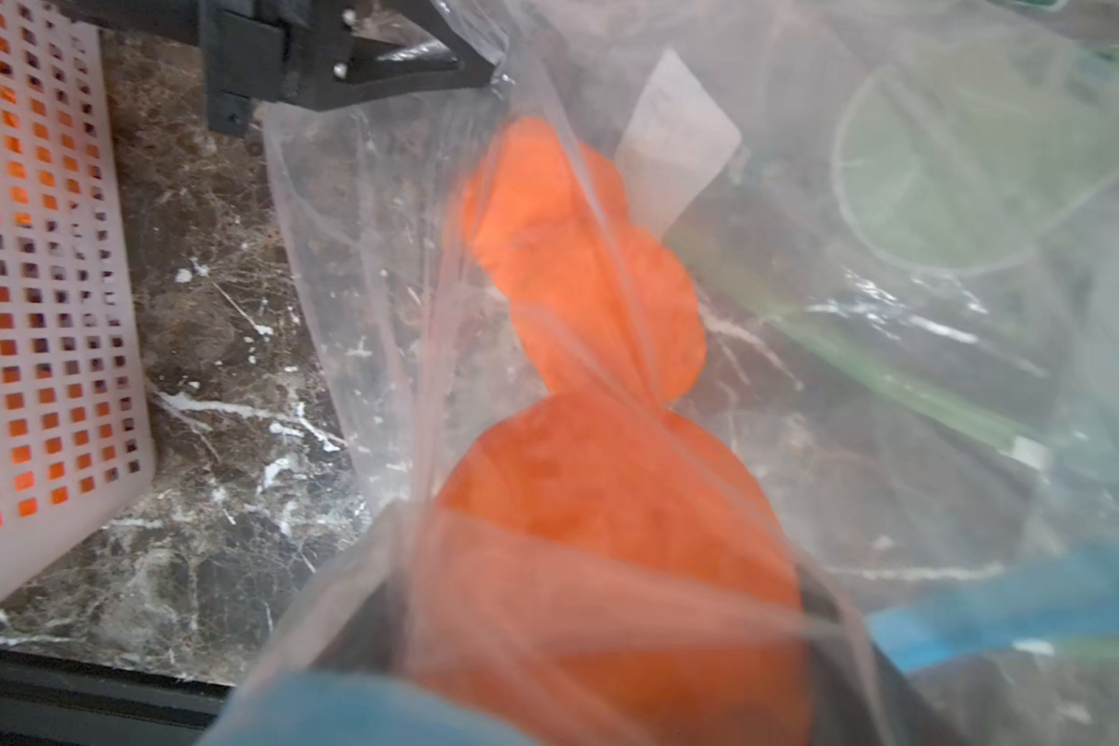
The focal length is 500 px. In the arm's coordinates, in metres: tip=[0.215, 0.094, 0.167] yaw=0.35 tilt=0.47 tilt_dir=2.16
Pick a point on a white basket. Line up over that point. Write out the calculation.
White basket: pixel (38, 89)
Going straight down, the gripper lands at: (639, 417)
Error right in the picture ≈ -0.285 m
Error up in the picture ≈ 0.147 m
Picture right, in the arm's axes = (cos(yaw), sin(yaw)) = (cos(0.35), sin(0.35)) = (0.939, 0.343)
Picture up, in the arm's axes = (-sin(yaw), cos(yaw)) = (-0.343, 0.939)
Move = error right × picture right + error up × picture up = -0.285 × (0.939, 0.343) + 0.147 × (-0.343, 0.939) = (-0.318, 0.040) m
New position = tip + move = (0.215, 0.094) + (-0.318, 0.040) = (-0.103, 0.134) m
Distance to move = √((-0.318)² + 0.040²) = 0.321 m
Lined up to begin with (within 0.02 m)? 0.321 ≥ 0.02, so no
